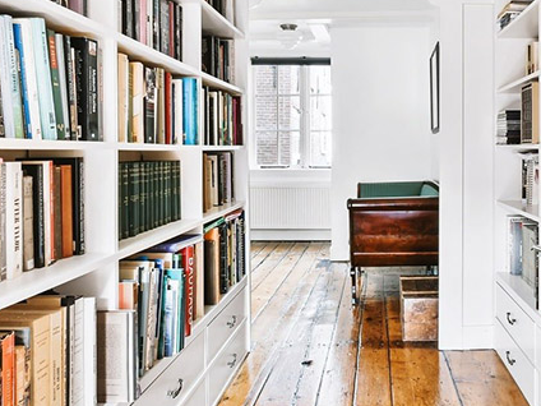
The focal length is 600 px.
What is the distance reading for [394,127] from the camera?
6326mm

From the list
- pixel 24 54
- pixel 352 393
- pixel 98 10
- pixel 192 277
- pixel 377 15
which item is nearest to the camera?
pixel 24 54

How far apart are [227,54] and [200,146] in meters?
0.94

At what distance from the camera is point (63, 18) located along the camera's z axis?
1.50 meters

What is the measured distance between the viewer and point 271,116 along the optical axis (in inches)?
306

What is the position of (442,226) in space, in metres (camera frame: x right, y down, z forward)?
(0.98, 0.14, 3.35)

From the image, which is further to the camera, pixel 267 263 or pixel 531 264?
pixel 267 263

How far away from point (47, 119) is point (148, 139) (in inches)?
26.7

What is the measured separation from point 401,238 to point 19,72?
350cm

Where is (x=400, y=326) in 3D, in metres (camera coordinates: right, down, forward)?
(0.86, 0.81, 3.93)

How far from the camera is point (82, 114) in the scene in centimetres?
164

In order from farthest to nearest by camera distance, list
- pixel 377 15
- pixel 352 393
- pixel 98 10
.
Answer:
pixel 377 15 > pixel 352 393 > pixel 98 10

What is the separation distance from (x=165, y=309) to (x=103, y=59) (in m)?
0.87

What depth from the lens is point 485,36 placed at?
10.5 feet

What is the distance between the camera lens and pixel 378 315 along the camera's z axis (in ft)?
13.8

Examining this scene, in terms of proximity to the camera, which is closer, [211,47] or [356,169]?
[211,47]

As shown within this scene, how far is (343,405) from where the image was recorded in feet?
9.07

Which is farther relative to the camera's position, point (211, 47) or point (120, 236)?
point (211, 47)

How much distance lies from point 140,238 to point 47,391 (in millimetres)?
689

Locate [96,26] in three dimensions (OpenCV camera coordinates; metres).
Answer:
(-0.45, -0.47, 1.64)

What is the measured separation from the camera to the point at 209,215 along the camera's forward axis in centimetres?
275

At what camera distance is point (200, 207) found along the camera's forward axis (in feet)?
8.55

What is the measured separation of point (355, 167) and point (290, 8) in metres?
1.86
